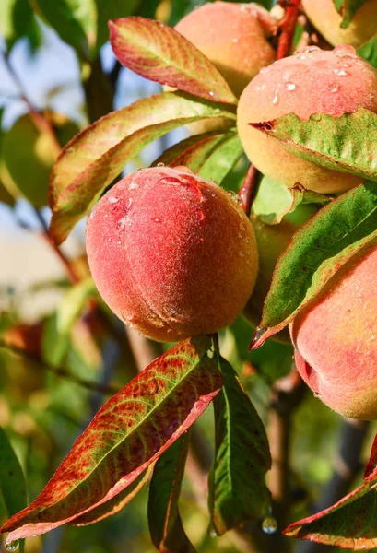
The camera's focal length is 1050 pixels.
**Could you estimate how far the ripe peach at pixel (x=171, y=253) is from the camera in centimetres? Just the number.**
39.4

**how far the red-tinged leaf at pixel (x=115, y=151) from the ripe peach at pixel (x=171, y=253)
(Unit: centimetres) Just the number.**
8.5

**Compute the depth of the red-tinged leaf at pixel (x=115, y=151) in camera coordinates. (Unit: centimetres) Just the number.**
46.0

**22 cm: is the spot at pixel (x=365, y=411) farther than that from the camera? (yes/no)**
yes

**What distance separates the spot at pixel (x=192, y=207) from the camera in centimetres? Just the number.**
39.9

